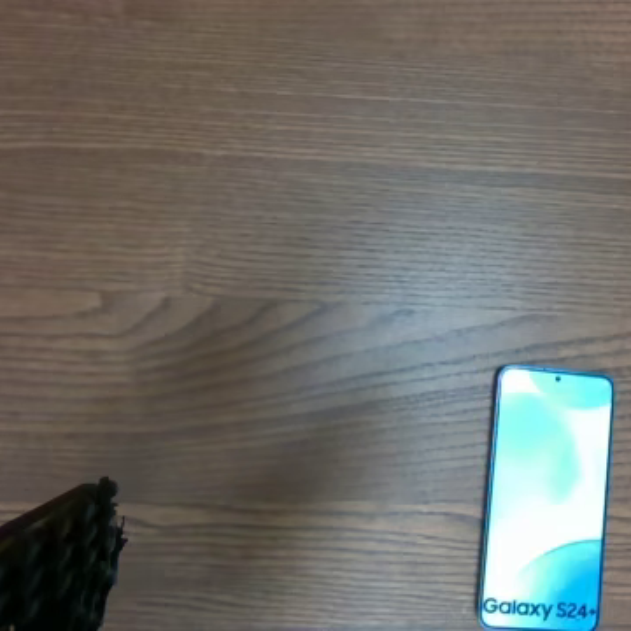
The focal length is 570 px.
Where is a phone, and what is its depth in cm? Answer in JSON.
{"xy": [554, 404], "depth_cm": 35.2}
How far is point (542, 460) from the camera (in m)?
0.349
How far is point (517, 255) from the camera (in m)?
0.366
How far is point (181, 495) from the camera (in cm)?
33.2
